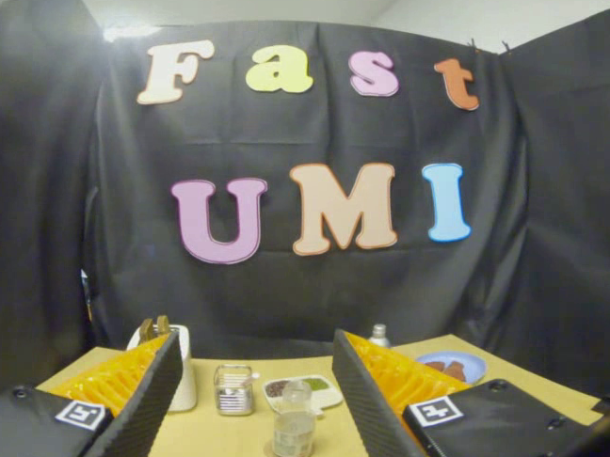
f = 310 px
Input: Tell me which of point x=84, y=168 and point x=373, y=146 sits nearer to the lens.
Output: point x=84, y=168
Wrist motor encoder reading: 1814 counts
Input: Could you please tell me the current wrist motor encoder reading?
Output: 1814 counts.
Input: What's the as-the-crow-flies distance from the pale blue plate at pixel x=475, y=369 to point x=84, y=168? Report lengths in millimetres. A rough figure will do.
Output: 1337
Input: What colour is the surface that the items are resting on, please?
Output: Pale yellow.
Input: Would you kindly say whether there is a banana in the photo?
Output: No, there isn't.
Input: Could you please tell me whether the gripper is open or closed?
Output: It is open.
Input: What distance is the pale blue plate at pixel x=475, y=369 from the camera at? Report lengths in millimetres. A rough figure will do.
Output: 621
